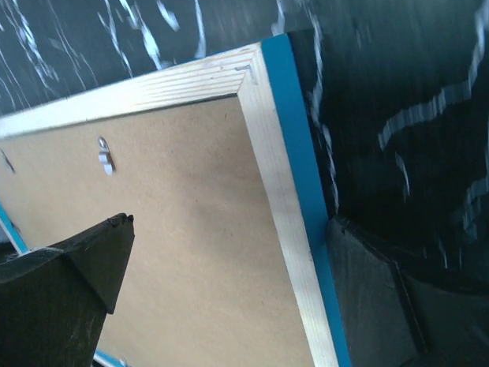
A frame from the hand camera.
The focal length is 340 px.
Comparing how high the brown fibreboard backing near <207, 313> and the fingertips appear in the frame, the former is lower.
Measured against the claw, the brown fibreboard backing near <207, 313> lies left.
